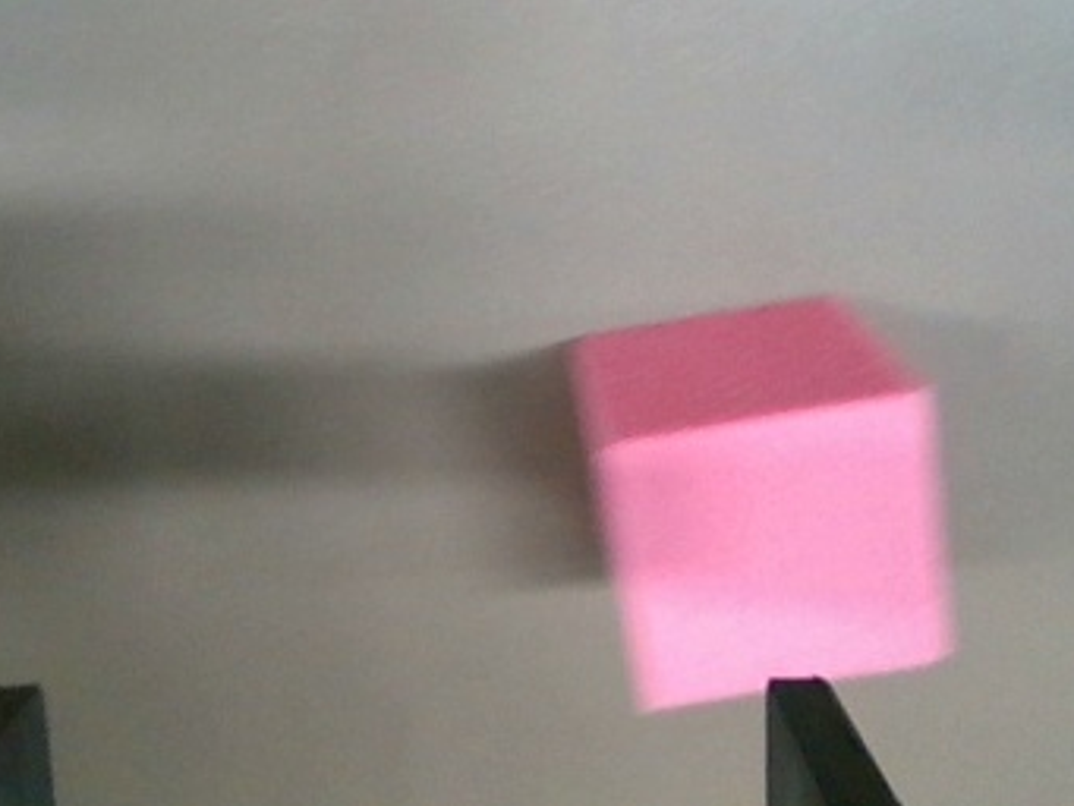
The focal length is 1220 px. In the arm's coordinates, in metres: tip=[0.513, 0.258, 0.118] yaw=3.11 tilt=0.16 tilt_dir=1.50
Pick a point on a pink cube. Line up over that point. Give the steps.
Pink cube: pixel (760, 445)
Where the gripper would land: (442, 366)
Error right in the image ≈ 0.061 m
Error up in the image ≈ 0.004 m
Image right, in the arm's axes = (cos(yaw), sin(yaw)) = (cos(3.11), sin(3.11)) = (-1.000, 0.032)
Image up, in the arm's axes = (-sin(yaw), cos(yaw)) = (-0.032, -1.000)
Move = error right × image right + error up × image up = 0.061 × (-1.000, 0.032) + 0.004 × (-0.032, -1.000) = (-0.061, -0.002) m
New position = tip + move = (0.513, 0.258) + (-0.061, -0.002) = (0.452, 0.256) m
Distance to move = √((-0.061)² + (-0.002)²) = 0.061 m
Lined up already (within 0.02 m)? 0.061 ≥ 0.02, so no
